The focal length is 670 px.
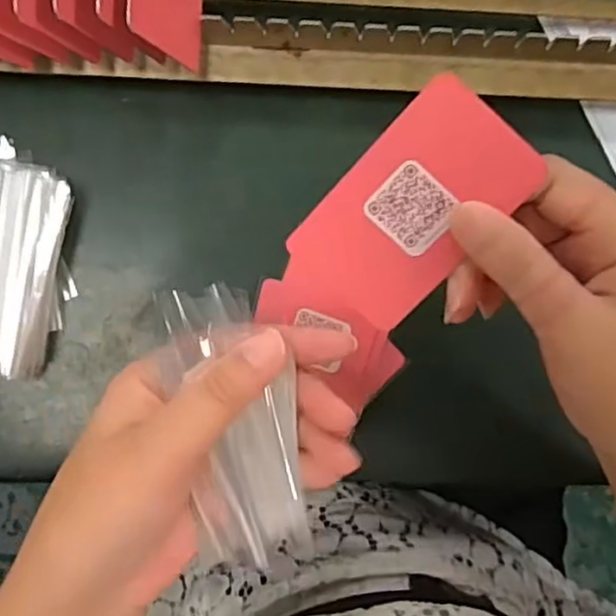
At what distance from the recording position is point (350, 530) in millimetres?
423

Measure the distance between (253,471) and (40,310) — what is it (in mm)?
133

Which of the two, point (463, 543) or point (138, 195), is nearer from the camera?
point (138, 195)

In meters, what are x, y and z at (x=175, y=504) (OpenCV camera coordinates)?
(-0.048, 0.071, 0.243)

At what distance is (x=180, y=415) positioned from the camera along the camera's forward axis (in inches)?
9.24

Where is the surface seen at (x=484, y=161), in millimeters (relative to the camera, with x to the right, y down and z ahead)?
(62, -52, 240)

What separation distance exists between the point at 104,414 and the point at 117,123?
161 mm

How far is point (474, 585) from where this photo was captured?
1.331ft

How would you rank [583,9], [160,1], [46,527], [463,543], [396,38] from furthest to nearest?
1. [463,543]
2. [583,9]
3. [396,38]
4. [160,1]
5. [46,527]

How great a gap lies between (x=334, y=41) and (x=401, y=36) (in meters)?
0.03

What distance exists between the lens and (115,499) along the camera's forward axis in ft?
0.75

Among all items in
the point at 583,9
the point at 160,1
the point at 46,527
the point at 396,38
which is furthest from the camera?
the point at 583,9

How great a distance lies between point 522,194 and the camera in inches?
9.59

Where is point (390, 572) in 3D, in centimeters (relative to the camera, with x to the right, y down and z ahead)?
(4.6, 15.0, 39.1)

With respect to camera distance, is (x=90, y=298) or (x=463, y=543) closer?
(x=90, y=298)

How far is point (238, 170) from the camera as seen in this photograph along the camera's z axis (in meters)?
0.34

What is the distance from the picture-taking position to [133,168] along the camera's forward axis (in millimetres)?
336

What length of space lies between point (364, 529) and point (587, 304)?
24.1 centimetres

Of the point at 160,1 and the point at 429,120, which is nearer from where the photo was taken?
the point at 429,120

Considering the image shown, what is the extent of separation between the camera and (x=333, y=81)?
0.32 metres

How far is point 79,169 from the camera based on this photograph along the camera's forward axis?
33.2 centimetres

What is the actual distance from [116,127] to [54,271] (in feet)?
0.26

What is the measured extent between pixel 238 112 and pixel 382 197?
4.94 inches
